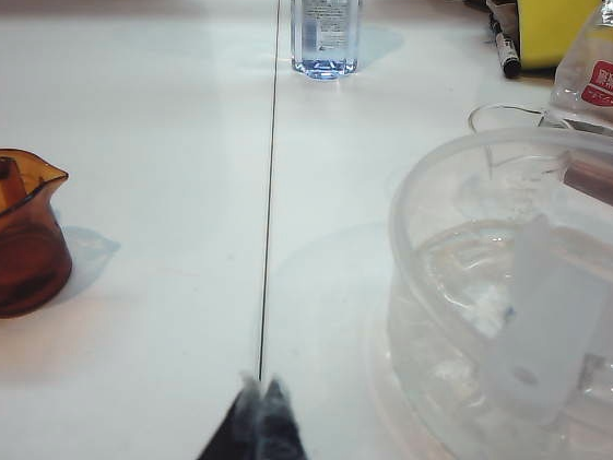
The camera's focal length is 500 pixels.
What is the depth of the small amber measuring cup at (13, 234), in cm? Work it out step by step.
True span ≈ 8.0 cm
Edges: (13, 150), (13, 316)
Span in pixels = 316 - 150 = 166 px
Distance from the camera = focal length · true span / span in pixels = 500 · 8.0 / 166 = 24.1 cm
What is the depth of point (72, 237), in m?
0.284
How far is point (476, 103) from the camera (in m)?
0.421
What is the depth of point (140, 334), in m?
0.234
